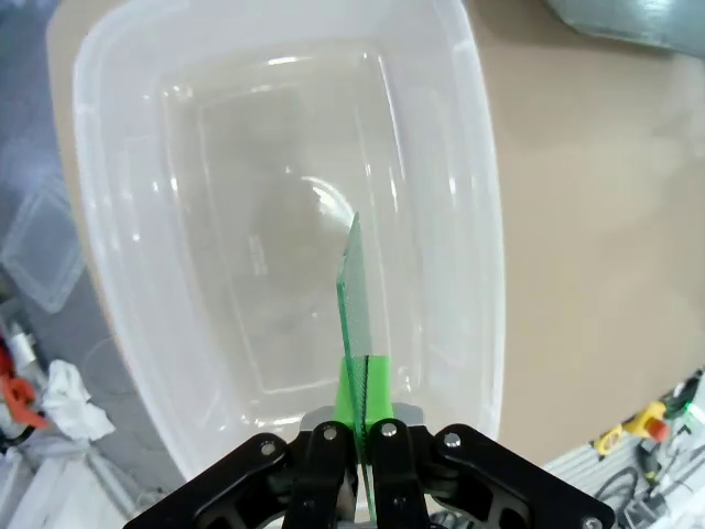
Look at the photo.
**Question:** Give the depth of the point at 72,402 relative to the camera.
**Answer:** ~1.229m

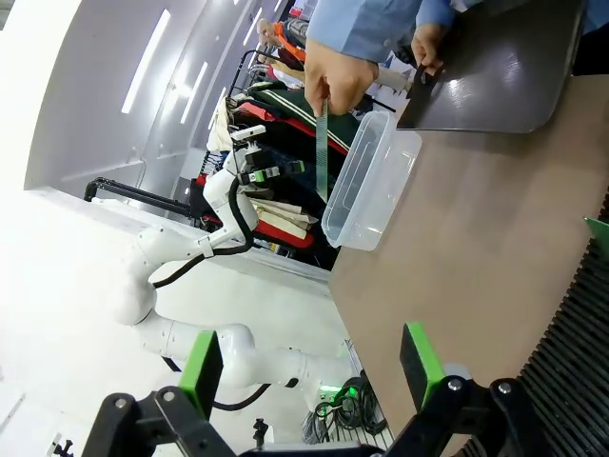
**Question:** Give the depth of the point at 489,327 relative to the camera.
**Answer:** ~0.381m

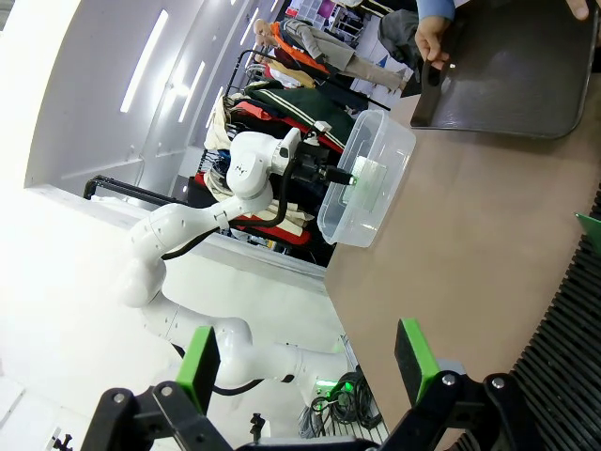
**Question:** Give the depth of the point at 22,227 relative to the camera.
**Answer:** ~1.741m

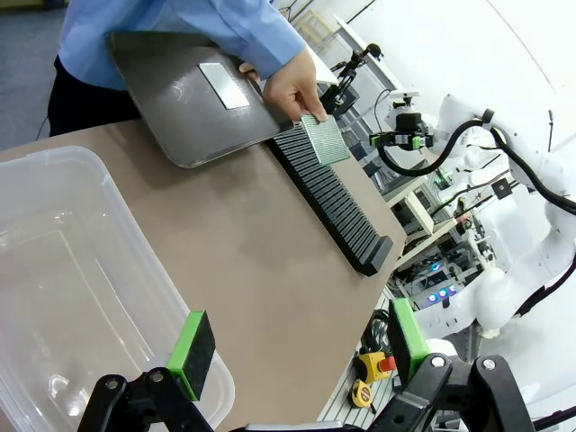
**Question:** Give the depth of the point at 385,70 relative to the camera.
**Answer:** ~3.059m

